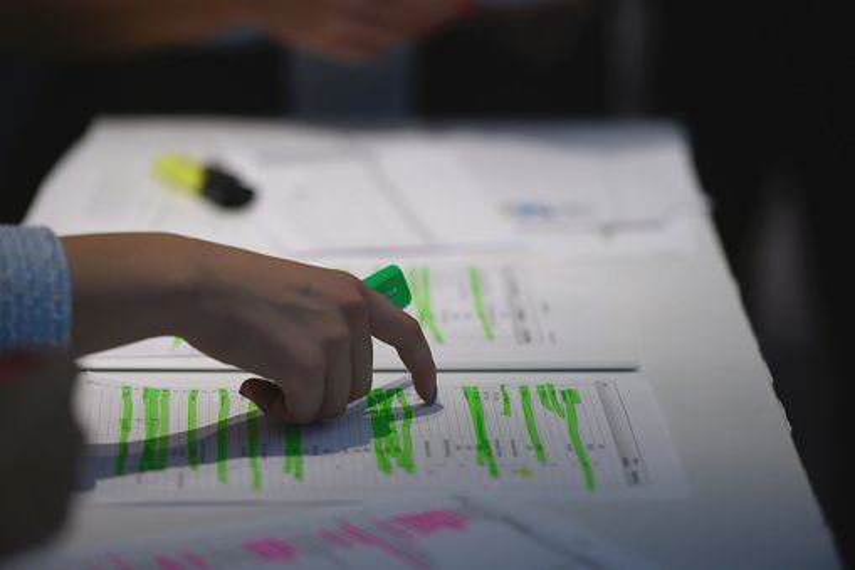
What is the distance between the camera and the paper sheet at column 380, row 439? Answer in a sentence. The range from the camera to the paper sheet at column 380, row 439 is 90.4 centimeters.
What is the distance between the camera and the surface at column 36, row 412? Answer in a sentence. The range from the camera to the surface at column 36, row 412 is 90.3 centimeters.
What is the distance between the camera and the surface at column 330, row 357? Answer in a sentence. The range from the camera to the surface at column 330, row 357 is 87.4 centimeters.
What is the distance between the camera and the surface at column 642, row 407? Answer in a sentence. The range from the camera to the surface at column 642, row 407 is 94.7 centimeters.
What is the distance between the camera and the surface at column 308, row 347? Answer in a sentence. The range from the camera to the surface at column 308, row 347 is 86.9 centimeters.
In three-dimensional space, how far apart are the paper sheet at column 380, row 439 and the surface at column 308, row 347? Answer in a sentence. The estimated distance from the surface at column 308, row 347 to the paper sheet at column 380, row 439 is 7.3 centimeters.
